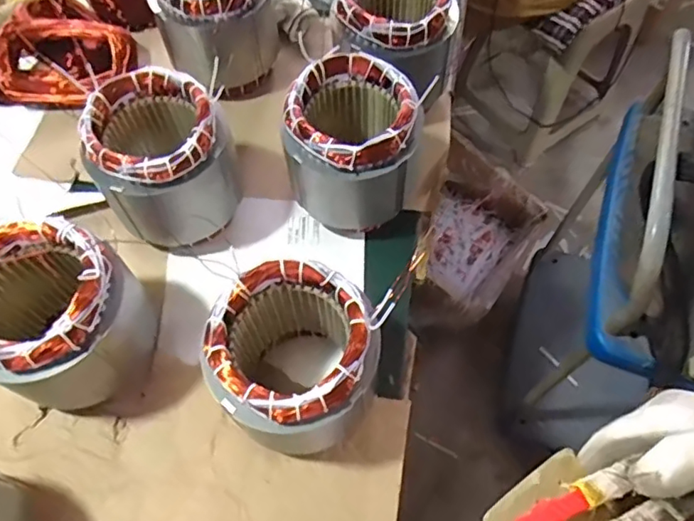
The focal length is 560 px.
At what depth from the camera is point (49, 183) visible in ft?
2.478

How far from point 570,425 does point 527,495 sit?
3.358ft

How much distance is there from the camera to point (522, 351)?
4.415 feet

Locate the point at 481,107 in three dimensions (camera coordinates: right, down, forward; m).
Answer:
(0.444, -0.508, 1.864)

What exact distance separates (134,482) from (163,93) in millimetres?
421

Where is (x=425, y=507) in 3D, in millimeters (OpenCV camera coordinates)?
(176, 553, 1263)

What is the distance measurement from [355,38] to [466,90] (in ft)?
4.155

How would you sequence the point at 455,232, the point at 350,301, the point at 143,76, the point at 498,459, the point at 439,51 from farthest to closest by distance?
the point at 455,232, the point at 498,459, the point at 439,51, the point at 143,76, the point at 350,301

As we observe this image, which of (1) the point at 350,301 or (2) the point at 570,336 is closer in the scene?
(1) the point at 350,301

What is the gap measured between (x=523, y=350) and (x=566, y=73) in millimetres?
789

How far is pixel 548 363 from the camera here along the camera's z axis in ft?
4.324

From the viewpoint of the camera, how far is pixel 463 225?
4.827 feet

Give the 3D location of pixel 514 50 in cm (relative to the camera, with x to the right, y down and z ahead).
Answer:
(63.3, -79.1, 212.7)

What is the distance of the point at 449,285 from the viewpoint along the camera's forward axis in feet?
4.493

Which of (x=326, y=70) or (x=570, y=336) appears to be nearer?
(x=326, y=70)

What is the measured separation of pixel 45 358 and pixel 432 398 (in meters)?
1.007

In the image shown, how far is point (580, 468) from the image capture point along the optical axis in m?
0.321

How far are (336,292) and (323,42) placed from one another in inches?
20.59

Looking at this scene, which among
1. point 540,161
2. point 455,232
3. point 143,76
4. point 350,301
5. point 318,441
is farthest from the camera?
point 540,161

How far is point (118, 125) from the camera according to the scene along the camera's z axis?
2.094 feet

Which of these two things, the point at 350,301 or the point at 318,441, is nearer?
the point at 350,301

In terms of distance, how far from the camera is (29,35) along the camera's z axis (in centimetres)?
79.4

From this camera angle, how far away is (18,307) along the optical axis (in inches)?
22.63
